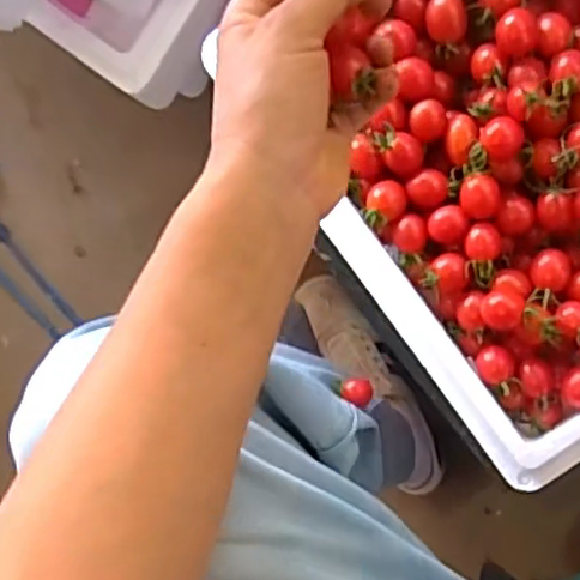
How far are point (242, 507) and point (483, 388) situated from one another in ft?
0.560

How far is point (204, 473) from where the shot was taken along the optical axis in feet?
1.049

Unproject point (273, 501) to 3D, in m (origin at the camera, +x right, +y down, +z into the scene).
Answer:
(-0.008, 0.108, 0.384)

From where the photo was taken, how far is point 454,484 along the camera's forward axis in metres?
0.751

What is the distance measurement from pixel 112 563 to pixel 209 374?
0.271 feet

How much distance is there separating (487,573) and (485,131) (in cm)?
27.9

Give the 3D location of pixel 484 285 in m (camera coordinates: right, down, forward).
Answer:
(0.121, -0.002, 0.465)

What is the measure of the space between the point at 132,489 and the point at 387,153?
10.61 inches

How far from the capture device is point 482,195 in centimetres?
46.0

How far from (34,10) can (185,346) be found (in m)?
0.450

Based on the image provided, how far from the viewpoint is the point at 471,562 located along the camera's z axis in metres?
0.741

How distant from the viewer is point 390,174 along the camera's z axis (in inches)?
19.27

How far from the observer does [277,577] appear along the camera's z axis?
37.7 cm

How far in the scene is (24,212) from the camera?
2.898ft

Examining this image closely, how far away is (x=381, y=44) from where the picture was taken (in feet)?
1.233

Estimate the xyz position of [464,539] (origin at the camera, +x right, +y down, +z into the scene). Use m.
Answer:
(0.180, 0.258, 0.746)

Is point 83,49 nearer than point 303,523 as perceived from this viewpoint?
No

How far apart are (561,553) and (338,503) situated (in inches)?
17.54

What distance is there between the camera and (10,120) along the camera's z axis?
0.887 m
